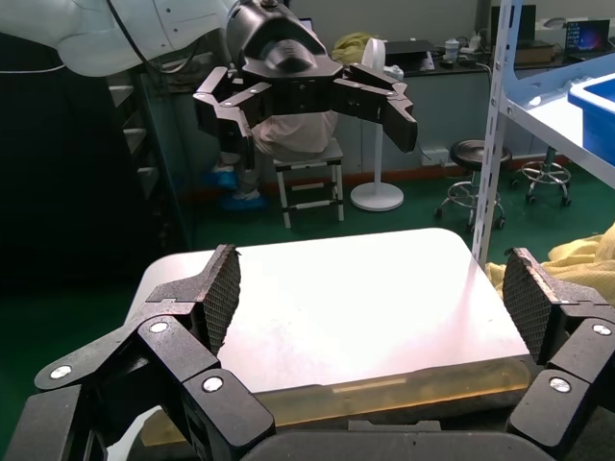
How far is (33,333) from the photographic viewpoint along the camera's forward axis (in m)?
2.081

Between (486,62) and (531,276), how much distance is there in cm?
291.9

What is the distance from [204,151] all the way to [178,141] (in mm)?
222

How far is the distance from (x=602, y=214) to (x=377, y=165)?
1459 millimetres

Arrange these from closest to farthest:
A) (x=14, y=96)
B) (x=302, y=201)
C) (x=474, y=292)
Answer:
(x=474, y=292) < (x=14, y=96) < (x=302, y=201)

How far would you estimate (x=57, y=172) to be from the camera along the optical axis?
194.9 cm

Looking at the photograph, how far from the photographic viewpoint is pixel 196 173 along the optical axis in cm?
278.7

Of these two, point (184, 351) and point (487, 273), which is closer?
point (184, 351)

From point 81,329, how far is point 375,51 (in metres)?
1.995

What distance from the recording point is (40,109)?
1805mm

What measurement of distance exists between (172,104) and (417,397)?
2.440 meters

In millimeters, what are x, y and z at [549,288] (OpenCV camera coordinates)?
(70, 17, 115)

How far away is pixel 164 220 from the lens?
2.259 m

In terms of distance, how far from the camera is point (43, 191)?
6.551 feet

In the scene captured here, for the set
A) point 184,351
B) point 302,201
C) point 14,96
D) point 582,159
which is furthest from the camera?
point 302,201

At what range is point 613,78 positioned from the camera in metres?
0.387

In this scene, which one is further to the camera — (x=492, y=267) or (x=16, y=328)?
(x=16, y=328)

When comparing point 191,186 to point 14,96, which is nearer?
point 14,96

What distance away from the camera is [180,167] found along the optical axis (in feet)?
8.011

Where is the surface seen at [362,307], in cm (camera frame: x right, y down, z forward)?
(8.8, 12.3, 65.9)

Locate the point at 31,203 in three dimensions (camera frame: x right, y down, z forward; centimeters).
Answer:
(-124.5, -12.4, 202.1)

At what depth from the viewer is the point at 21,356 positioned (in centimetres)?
196.0

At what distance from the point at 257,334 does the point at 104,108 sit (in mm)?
1555
